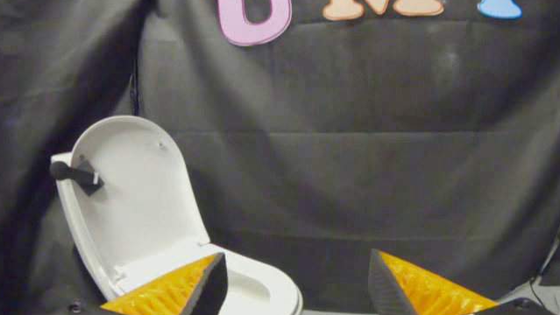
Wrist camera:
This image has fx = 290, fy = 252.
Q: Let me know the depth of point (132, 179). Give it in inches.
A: I'd say 26.0 inches.
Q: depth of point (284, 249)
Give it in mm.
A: Roughly 930 millimetres from the viewpoint.
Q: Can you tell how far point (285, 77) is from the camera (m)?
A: Close to 0.812 metres.
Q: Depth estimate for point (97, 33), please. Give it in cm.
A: Point (97, 33) sits about 76.7 centimetres away.
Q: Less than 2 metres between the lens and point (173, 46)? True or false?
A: True
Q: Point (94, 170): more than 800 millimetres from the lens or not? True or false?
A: False
